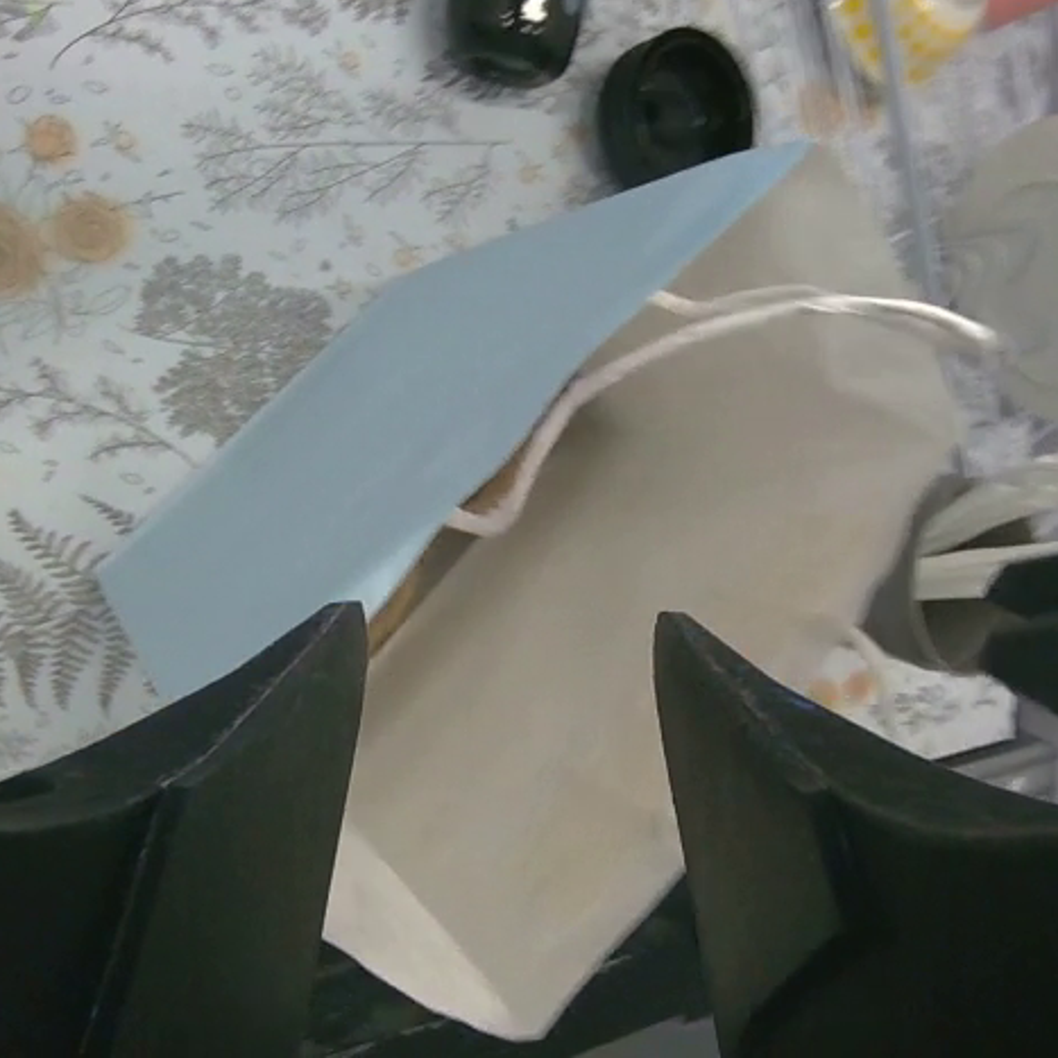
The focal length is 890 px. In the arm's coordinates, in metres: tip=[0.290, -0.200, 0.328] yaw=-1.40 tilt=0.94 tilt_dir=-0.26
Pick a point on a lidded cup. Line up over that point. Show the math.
Lidded cup: pixel (676, 100)
Where the gripper would land: (185, 529)
Gap right in the image ~ 0.252 m
Gap up in the image ~ 0.234 m
Image right, in the arm's axes = (cos(yaw), sin(yaw)) = (cos(-1.40), sin(-1.40)) = (0.170, -0.985)
Image up, in the arm's axes = (-sin(yaw), cos(yaw)) = (0.985, 0.170)
Move = gap right * image right + gap up * image up = 0.252 * (0.170, -0.985) + 0.234 * (0.985, 0.170) = (0.273, -0.208) m
Goal = tip + move = (0.290, -0.200) + (0.273, -0.208) = (0.563, -0.408) m
Length of the move = sqrt(0.273**2 + (-0.208)**2) = 0.343 m
Lined up before moving (within 0.02 m)? 0.343 >= 0.02, so no
